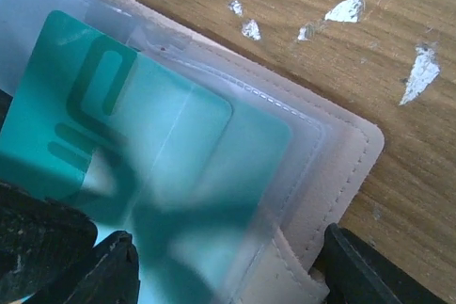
Q1. How far off is the teal credit card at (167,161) from the hand's fingertips? I need it in m. Reply in plain English.
A1. Distance from the fingertips to the teal credit card: 0.029 m.

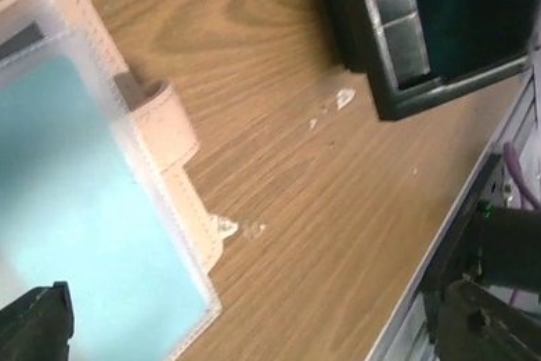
Q2. How far off is the teal credit card at (20,194) from the hand's fingertips? I need it in m. Reply in plain English.
A2. Distance from the fingertips to the teal credit card at (20,194): 0.060 m.

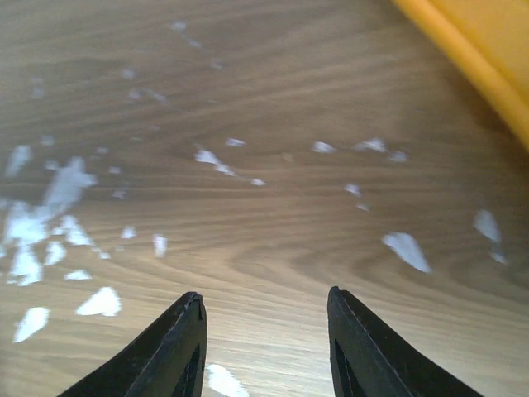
Q3. How far off is the yellow bin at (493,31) from the hand's fingertips? I need it in m. Reply in plain English.
A3. Distance from the fingertips to the yellow bin: 0.139 m.

